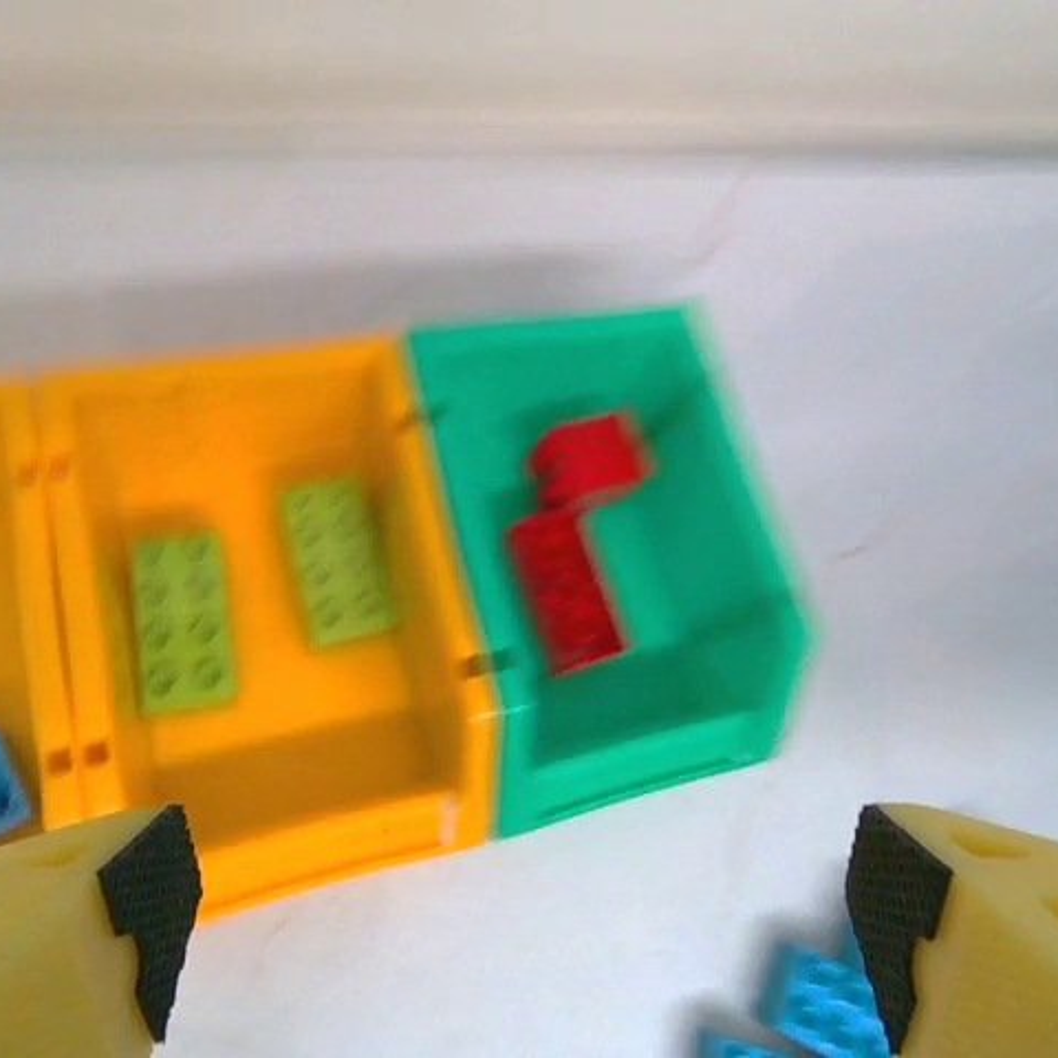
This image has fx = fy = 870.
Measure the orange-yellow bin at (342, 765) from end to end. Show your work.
True size ≈ 17.9 cm
Endpoints: (232, 355), (308, 885)
Size in pixels = √((308 - 232)² + (885 - 355)²) = 535 px
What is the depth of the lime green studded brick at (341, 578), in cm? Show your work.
True size ≈ 6.4 cm
Endpoints: (318, 480), (355, 637)
Size in pixels = √((355 - 318)² + (637 - 480)²) = 161 px
Distance = focal length · true size / size in pixels = 870 · 6.4 / 161 = 34.6 cm
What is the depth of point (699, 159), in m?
0.483
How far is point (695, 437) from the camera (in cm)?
34.3
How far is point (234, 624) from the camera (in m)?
0.336
